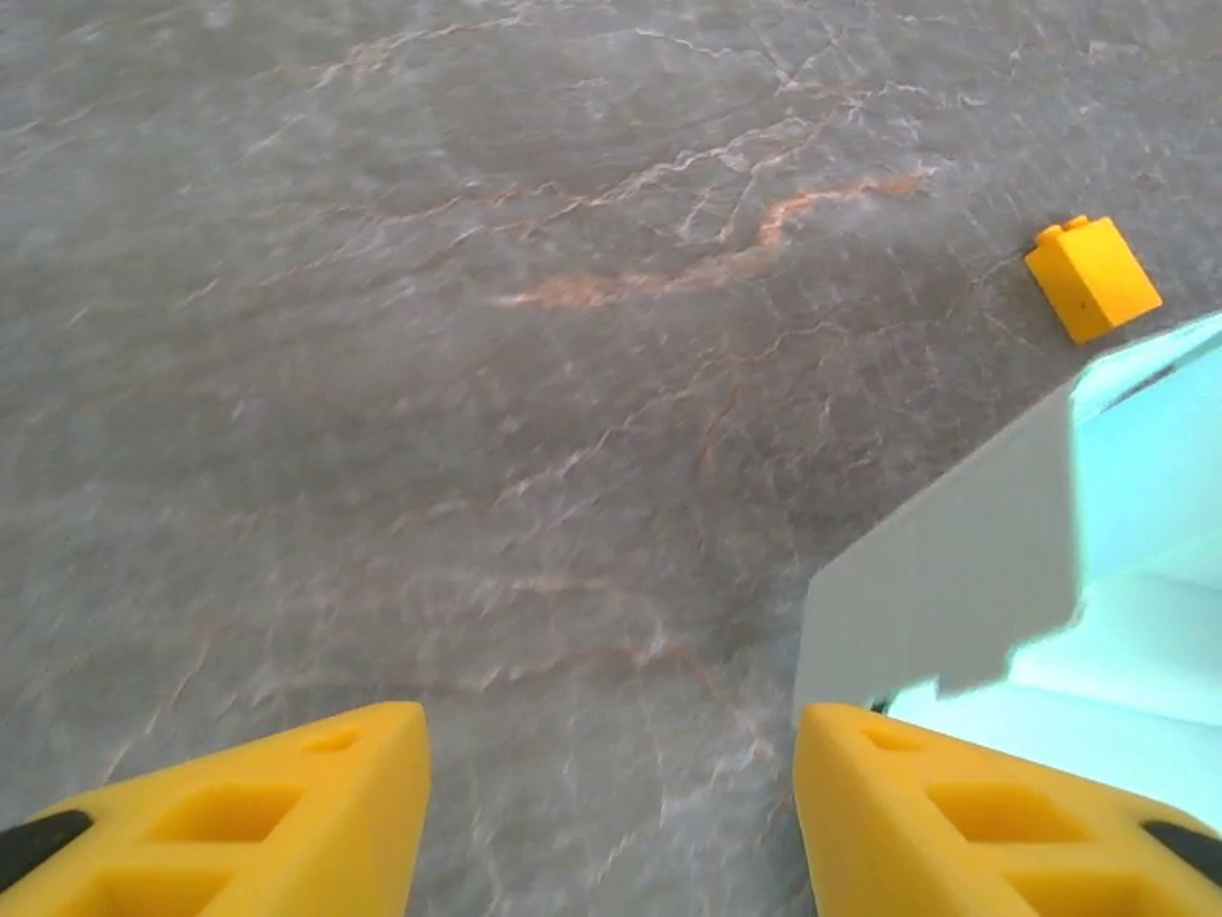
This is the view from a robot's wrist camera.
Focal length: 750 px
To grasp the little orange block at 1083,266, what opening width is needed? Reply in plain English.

The breadth of the little orange block at 1083,266 is about 0.035 metres.

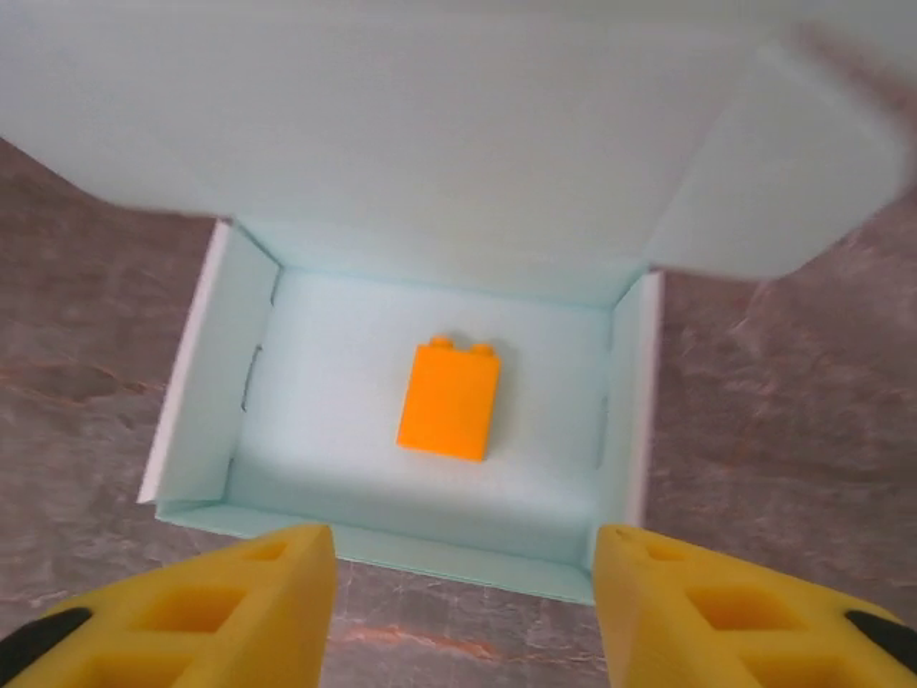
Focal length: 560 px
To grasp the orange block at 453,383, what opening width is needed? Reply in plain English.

The breadth of the orange block at 453,383 is about 0.031 metres.

